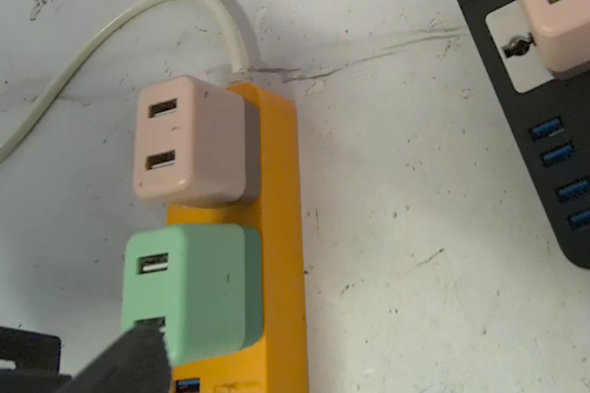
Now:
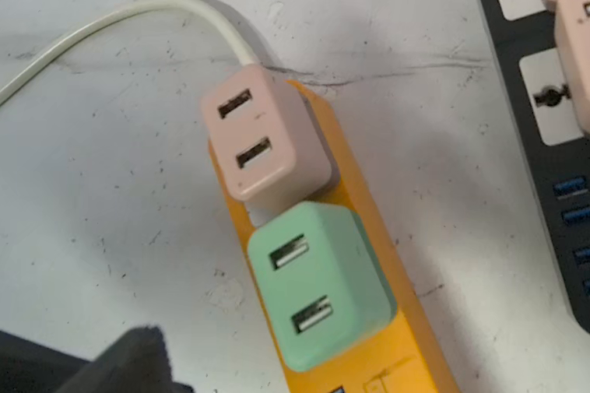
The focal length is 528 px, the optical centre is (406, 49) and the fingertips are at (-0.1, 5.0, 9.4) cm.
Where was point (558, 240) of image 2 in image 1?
[540, 183]
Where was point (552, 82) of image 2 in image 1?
[518, 33]
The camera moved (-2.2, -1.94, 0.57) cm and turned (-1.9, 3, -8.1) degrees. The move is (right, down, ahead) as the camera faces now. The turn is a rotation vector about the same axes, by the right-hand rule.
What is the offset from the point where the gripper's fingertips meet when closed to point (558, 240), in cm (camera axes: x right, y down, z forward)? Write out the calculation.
In image 1: (540, 183)
Lens distortion: small
Without the rotation = (540, 183) rotated by (1.9, -3, 8.1) degrees = (492, 178)
Parallax in x = 492 − 558 = -66 px
Pixels from centre = 492 − 406 = 86 px
Depth = (focal length × move right − pixels from centre × move ahead) ÷ parallax = (528 × (-2.2) − 86 × 0.57) ÷ (-66) = (-1161.6 − 49.02) ÷ (-66) = -1210.62 ÷ (-66) = 18.3 cm
Right of the camera ≈ 5.3 cm
Down from the camera ≈ 6.2 cm
From the fingertips = (right, down, depth) − fingertips = (5.3, 6.2, 18.3) − (-0.1, 5.0, 9.4) = (5.4, 1.2, 8.9) cm
Between the fingers? no
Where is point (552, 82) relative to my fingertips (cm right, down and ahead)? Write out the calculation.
In image 1: (518, 33)
Lens distortion: small
Without the rotation = (518, 33) rotated by (1.9, -3, 8.1) degrees = (492, 30)
Parallax in x = 492 − 552 = -60 px
Pixels from centre = 492 − 406 = 86 px
Depth = (focal length × move right − pixels from centre × move ahead) ÷ parallax = (528 × (-2.2) − 86 × 0.57) ÷ (-60) = (-1161.6 − 49.02) ÷ (-60) = -1210.62 ÷ (-60) = 20.2 cm
Right of the camera = (x − centre x) × depth ÷ focal length = (552 − 406) × 20.2 ÷ 528 = 5.6 cm
Down from the camera = (y − centre y) × depth ÷ focal length = (82 − 49) × 20.2 ÷ 528 = 1.3 cm
From the fingertips = (right, down, depth) − fingertips = (5.6, 1.3, 20.2) − (-0.1, 5.0, 9.4) = (5.7, -3.7, 10.8) cm
Between the fingers? no
